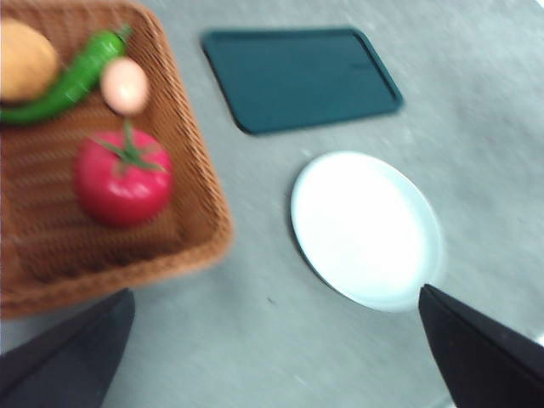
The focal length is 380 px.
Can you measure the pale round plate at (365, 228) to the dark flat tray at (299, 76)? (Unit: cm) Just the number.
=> 23.1
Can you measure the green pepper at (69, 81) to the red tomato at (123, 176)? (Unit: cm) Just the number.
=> 14.3
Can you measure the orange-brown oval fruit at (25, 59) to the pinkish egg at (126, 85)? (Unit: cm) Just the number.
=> 8.4
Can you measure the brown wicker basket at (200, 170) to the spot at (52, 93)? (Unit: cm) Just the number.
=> 16.0
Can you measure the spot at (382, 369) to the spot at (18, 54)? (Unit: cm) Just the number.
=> 43.6
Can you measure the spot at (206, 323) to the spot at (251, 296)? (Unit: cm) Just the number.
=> 5.0
